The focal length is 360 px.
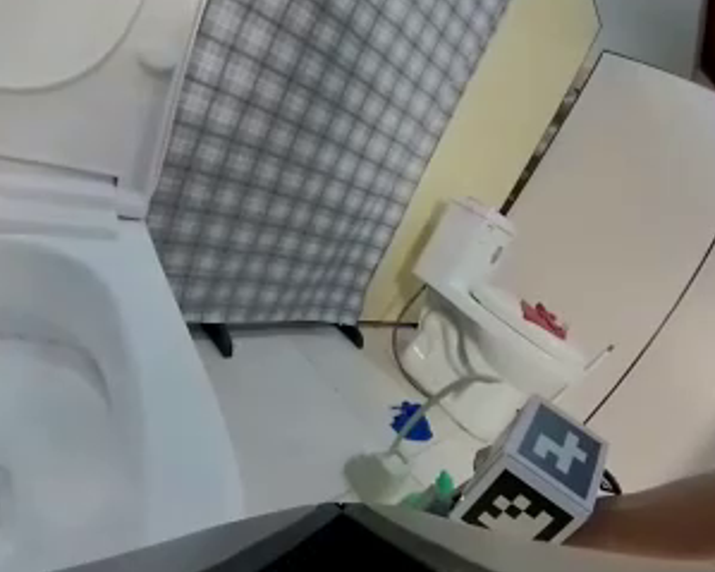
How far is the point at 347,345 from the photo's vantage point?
129.8 cm

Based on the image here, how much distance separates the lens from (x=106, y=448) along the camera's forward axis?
28.1cm

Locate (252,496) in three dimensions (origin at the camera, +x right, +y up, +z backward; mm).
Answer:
(-198, -407, -610)

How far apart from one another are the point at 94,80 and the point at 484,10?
3.612ft

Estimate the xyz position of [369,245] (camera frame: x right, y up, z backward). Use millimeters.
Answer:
(40, 133, -1180)

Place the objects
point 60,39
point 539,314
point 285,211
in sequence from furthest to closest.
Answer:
point 539,314 → point 285,211 → point 60,39

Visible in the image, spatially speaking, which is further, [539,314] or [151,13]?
[539,314]

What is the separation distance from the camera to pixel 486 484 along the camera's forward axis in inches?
7.70

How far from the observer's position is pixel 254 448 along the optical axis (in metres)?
0.713

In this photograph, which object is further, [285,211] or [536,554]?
[285,211]

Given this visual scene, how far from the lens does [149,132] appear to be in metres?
0.350

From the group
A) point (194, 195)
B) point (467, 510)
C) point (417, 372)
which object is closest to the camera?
point (467, 510)

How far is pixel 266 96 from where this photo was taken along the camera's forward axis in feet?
2.276

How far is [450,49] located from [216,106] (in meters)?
0.701

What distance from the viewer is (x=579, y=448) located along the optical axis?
0.200 m

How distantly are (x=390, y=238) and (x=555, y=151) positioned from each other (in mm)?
1088

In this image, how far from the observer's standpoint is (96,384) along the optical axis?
0.964 ft

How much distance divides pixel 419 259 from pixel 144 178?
1.036 m

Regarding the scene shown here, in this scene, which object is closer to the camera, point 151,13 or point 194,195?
point 151,13

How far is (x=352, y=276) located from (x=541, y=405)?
0.995 meters

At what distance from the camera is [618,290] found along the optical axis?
1442mm

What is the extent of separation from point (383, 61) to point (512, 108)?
716 millimetres

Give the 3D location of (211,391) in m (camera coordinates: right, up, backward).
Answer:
(-0.093, -0.067, -0.214)
